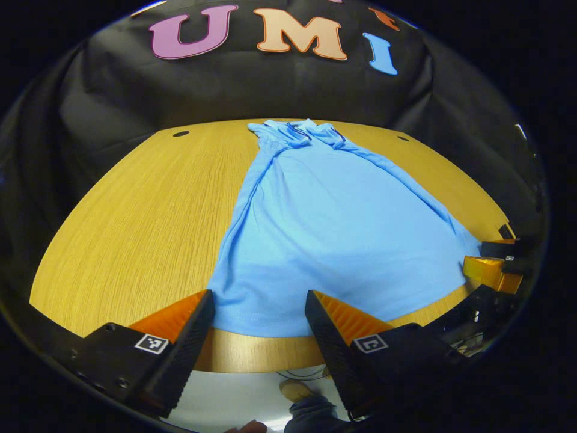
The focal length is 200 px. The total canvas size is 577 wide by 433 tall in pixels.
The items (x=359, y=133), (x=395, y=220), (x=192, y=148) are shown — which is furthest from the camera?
(x=359, y=133)

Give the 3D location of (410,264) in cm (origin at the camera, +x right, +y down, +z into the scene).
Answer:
(13.8, 5.8, 17.7)

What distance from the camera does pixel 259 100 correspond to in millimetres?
558

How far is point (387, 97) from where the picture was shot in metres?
0.59

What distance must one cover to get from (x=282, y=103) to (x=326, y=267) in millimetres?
664

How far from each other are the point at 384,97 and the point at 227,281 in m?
0.92

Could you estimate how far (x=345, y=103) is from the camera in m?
0.61

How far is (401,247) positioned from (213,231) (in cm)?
21.5

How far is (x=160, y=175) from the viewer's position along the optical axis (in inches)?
11.04

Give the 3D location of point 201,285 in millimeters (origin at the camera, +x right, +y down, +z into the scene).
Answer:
(-73, 69, 143)

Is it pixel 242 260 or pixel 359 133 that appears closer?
pixel 242 260

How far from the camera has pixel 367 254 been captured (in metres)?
0.18

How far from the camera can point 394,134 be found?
656mm

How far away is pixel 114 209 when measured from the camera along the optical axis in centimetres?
20.3

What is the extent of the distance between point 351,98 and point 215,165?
2.112 ft

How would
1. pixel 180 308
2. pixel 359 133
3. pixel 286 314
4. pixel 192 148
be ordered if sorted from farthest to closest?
pixel 359 133 → pixel 192 148 → pixel 286 314 → pixel 180 308

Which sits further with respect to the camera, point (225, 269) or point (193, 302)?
point (225, 269)

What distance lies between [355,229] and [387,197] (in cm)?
10.8

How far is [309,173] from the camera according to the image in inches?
11.75

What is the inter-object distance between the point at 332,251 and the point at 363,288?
5.2 cm

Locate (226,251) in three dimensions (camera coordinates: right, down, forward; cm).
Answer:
(-5.8, 3.7, 17.2)

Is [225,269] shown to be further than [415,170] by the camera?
No

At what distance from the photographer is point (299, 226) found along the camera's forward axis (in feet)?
0.68
